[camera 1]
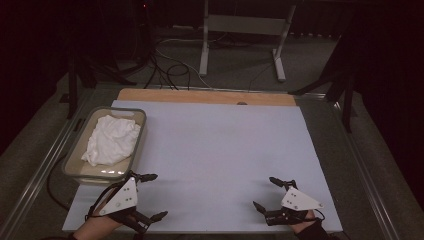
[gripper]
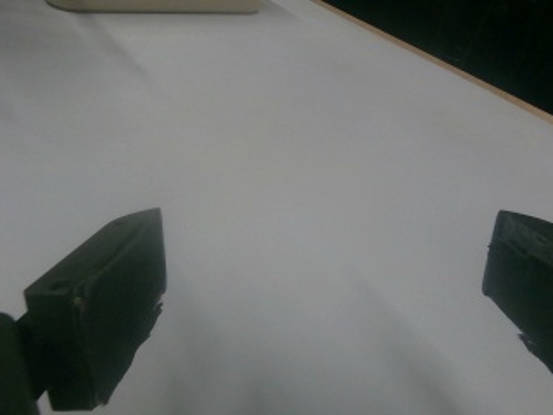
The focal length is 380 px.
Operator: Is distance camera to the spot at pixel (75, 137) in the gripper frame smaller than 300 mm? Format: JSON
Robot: {"estimate": true}
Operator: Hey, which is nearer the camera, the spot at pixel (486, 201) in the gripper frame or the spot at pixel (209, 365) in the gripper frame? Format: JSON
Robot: {"estimate": "spot at pixel (209, 365) in the gripper frame"}
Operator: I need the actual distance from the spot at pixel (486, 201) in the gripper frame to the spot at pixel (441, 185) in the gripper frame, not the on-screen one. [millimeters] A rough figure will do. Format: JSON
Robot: {"estimate_mm": 32}
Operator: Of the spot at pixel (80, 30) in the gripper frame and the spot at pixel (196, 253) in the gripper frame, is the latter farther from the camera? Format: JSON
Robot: {"estimate": false}
